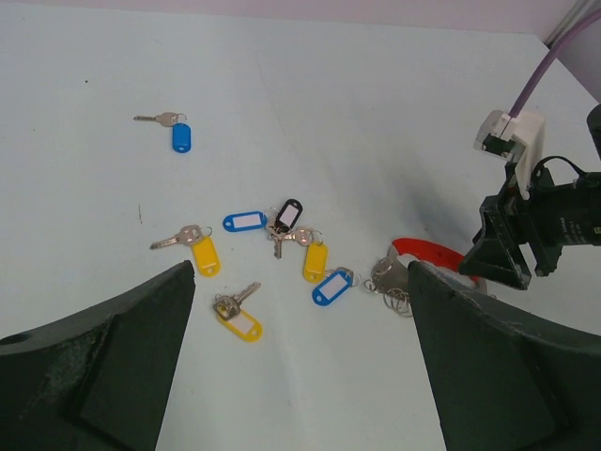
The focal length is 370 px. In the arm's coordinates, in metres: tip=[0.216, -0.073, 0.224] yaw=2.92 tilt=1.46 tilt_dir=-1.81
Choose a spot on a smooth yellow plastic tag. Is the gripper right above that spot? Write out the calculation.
Smooth yellow plastic tag: at (315, 260)
Spot straight below the gripper: (254, 378)
Error right in the picture ≈ 0.057 m
Error up in the picture ≈ 0.120 m
Picture right, in the arm's axes = (cos(yaw), sin(yaw)) = (cos(2.92), sin(2.92)) = (-0.976, 0.220)
Picture up, in the arm's axes = (-sin(yaw), cos(yaw)) = (-0.220, -0.976)
Move = error right × picture right + error up × picture up = 0.057 × (-0.976, 0.220) + 0.120 × (-0.220, -0.976) = (-0.082, -0.105) m
Goal = tip + move = (0.216, -0.073) + (-0.082, -0.105) = (0.134, -0.178) m
Distance to move = √((-0.082)² + (-0.105)²) = 0.133 m
Lined up (within 0.02 m)? 0.133 ≥ 0.02, so no
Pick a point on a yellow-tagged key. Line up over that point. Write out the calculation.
Yellow-tagged key: at (242, 324)
Spot straight below the gripper: (254, 378)
Error right in the picture ≈ -0.015 m
Error up in the picture ≈ 0.047 m
Picture right, in the arm's axes = (cos(yaw), sin(yaw)) = (cos(2.92), sin(2.92)) = (-0.976, 0.220)
Picture up, in the arm's axes = (-sin(yaw), cos(yaw)) = (-0.220, -0.976)
Move = error right × picture right + error up × picture up = -0.015 × (-0.976, 0.220) + 0.047 × (-0.220, -0.976) = (0.004, -0.049) m
Goal = tip + move = (0.216, -0.073) + (0.004, -0.049) = (0.220, -0.122) m
Distance to move = √(0.004² + (-0.049)²) = 0.049 m
Lined up before moving (within 0.02 m)? 0.049 ≥ 0.02, so no
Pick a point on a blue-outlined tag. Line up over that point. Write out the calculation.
Blue-outlined tag: at (339, 282)
Spot straight below the gripper: (254, 378)
Error right in the picture ≈ 0.082 m
Error up in the picture ≈ 0.099 m
Picture right, in the arm's axes = (cos(yaw), sin(yaw)) = (cos(2.92), sin(2.92)) = (-0.976, 0.220)
Picture up, in the arm's axes = (-sin(yaw), cos(yaw)) = (-0.220, -0.976)
Move = error right × picture right + error up × picture up = 0.082 × (-0.976, 0.220) + 0.099 × (-0.220, -0.976) = (-0.102, -0.079) m
Goal = tip + move = (0.216, -0.073) + (-0.102, -0.079) = (0.114, -0.152) m
Distance to move = √((-0.102)² + (-0.079)²) = 0.129 m
Lined up before moving (within 0.02 m)? 0.129 ≥ 0.02, so no
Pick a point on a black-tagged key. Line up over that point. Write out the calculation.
Black-tagged key: at (288, 215)
Spot straight below the gripper: (254, 378)
Error right in the picture ≈ 0.025 m
Error up in the picture ≈ 0.174 m
Picture right, in the arm's axes = (cos(yaw), sin(yaw)) = (cos(2.92), sin(2.92)) = (-0.976, 0.220)
Picture up, in the arm's axes = (-sin(yaw), cos(yaw)) = (-0.220, -0.976)
Move = error right × picture right + error up × picture up = 0.025 × (-0.976, 0.220) + 0.174 × (-0.220, -0.976) = (-0.063, -0.164) m
Goal = tip + move = (0.216, -0.073) + (-0.063, -0.164) = (0.153, -0.237) m
Distance to move = √((-0.063)² + (-0.164)²) = 0.176 m
Lined up before moving (within 0.02 m)? 0.176 ≥ 0.02, so no
